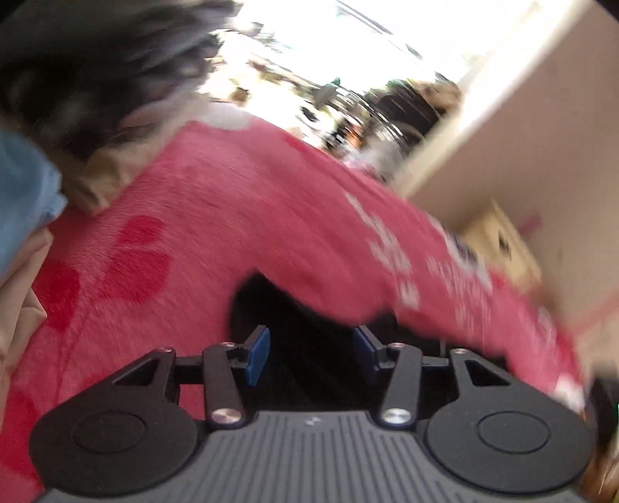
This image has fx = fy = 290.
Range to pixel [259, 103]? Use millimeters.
1878

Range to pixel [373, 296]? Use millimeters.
296

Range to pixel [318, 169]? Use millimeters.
399

